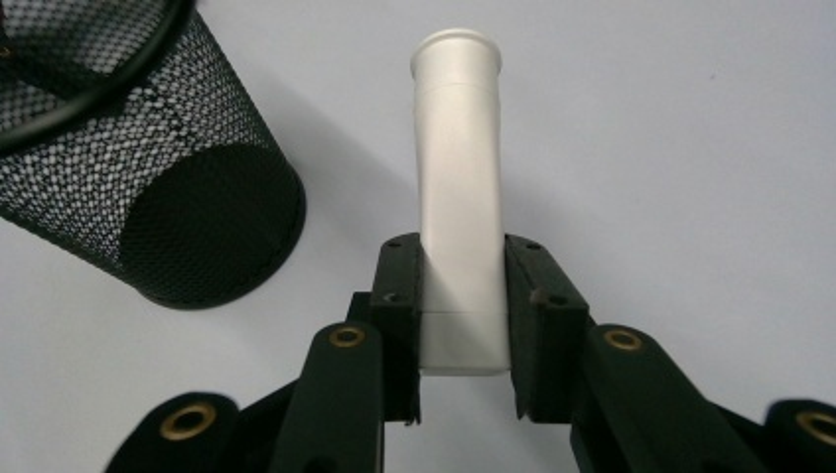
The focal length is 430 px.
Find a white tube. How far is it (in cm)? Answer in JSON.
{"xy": [456, 64], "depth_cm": 13.5}
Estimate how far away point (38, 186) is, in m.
0.099
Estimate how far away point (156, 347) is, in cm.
16.8
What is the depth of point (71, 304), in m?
0.182
